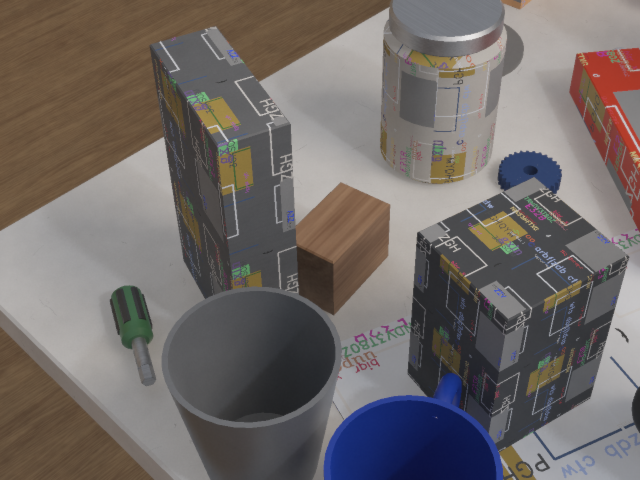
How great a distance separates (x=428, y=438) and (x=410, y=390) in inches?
3.13

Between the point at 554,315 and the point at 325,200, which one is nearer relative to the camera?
the point at 554,315

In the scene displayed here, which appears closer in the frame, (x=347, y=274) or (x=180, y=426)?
(x=180, y=426)

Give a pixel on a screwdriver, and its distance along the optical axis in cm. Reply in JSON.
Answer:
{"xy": [134, 328], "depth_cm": 60.6}

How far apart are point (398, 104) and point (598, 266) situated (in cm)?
22.5

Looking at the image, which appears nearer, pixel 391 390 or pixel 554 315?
pixel 554 315

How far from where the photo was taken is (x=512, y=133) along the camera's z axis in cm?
76.0

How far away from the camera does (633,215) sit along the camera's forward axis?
0.688 m

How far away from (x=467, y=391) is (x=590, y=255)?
98mm

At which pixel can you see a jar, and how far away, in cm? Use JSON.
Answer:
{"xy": [441, 87], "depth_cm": 65.6}

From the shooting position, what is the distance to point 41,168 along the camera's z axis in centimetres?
212.7

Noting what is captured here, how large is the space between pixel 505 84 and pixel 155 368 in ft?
1.203

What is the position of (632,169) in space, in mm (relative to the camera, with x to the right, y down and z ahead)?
(206, -47, 682)

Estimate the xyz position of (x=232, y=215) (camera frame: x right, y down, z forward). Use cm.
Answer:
(-4.5, -1.3, 52.6)

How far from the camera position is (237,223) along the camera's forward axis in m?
0.532

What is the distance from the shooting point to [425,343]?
0.563 meters

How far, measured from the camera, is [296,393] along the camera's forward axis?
563 millimetres

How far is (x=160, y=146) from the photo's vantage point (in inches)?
29.78

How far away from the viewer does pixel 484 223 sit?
20.58 inches
